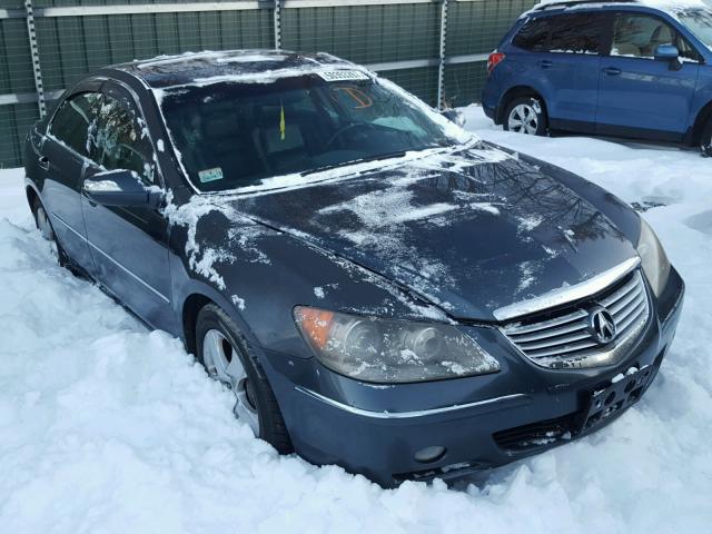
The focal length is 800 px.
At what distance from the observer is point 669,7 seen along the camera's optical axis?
8359 mm

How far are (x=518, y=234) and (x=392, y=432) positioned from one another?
957 mm

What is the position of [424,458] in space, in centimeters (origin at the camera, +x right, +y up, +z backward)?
(23, -63, -263)

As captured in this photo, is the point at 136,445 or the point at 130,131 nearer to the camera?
the point at 136,445

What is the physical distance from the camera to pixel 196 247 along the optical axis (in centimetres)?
324

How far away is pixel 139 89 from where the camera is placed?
157 inches

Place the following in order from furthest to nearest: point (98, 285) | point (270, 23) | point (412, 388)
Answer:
point (270, 23), point (98, 285), point (412, 388)

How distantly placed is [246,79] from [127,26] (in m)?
5.67

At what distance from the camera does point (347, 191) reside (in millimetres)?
3482

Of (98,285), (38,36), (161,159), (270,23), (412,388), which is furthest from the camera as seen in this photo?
(270,23)

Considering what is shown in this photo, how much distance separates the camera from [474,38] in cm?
1247

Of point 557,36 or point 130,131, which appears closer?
point 130,131

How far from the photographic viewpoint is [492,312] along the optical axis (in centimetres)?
265

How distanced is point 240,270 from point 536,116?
7.06 metres

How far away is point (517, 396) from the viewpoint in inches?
103

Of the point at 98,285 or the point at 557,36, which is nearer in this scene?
the point at 98,285

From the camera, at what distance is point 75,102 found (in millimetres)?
4863

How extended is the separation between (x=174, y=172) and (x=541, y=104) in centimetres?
668

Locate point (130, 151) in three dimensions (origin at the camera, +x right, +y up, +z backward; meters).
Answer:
(-1.10, 0.56, -3.88)

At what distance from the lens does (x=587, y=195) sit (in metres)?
3.68

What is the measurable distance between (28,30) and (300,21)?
11.3 ft

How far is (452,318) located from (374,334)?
263 millimetres

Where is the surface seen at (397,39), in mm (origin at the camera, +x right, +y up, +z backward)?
(592, 3229, -11336)
